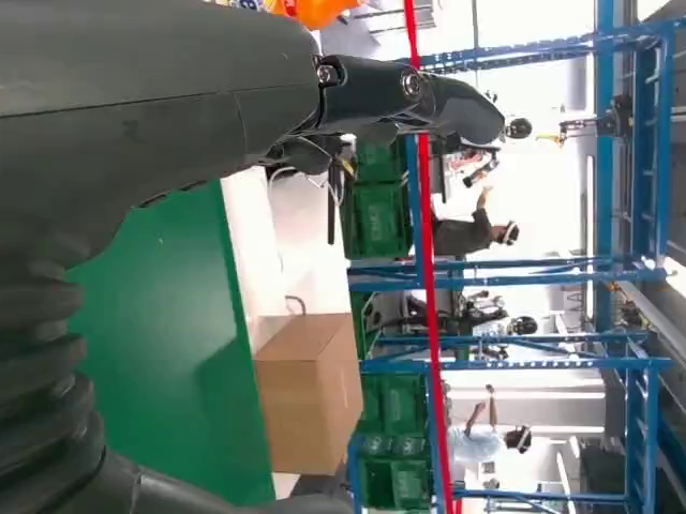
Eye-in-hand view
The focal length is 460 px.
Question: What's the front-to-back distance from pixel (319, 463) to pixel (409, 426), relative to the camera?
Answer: 194.8 cm

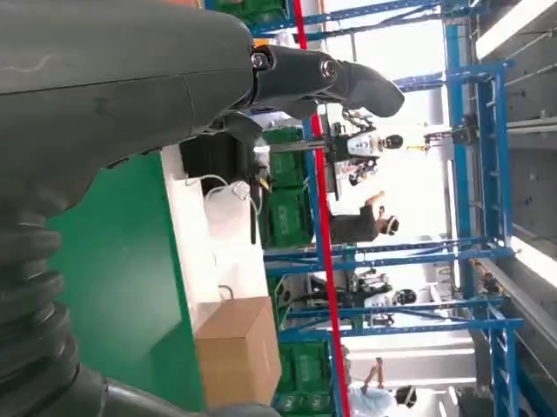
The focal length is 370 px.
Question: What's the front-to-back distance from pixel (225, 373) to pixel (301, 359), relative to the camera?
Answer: 188.3 cm

